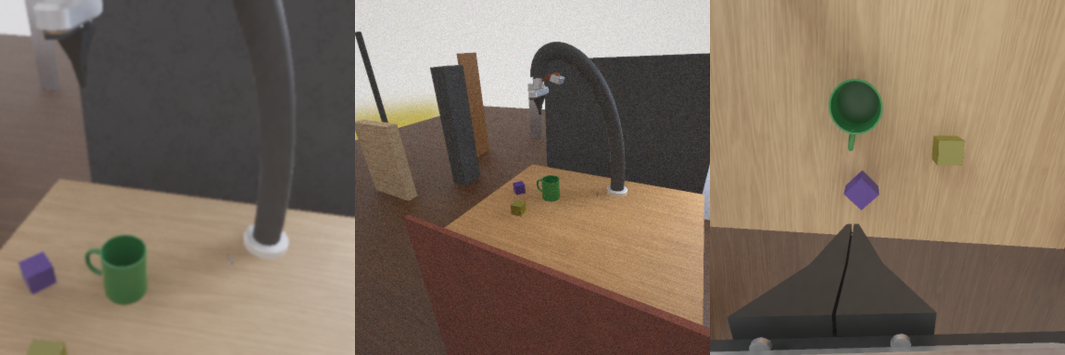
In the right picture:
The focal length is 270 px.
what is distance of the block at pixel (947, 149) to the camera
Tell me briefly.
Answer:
Close to 18.7 in.
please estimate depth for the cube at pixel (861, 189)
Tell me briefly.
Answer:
About 19.3 in from the camera.
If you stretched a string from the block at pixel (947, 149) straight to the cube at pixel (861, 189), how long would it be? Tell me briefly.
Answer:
Around 6.7 in.
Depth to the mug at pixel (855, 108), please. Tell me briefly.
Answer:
Close to 18.9 in.
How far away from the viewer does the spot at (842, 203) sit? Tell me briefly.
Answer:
21.5 in.
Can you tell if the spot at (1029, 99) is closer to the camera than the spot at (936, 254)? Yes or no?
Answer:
yes
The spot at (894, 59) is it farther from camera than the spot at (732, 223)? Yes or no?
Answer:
no
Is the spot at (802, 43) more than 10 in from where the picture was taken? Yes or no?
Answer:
yes
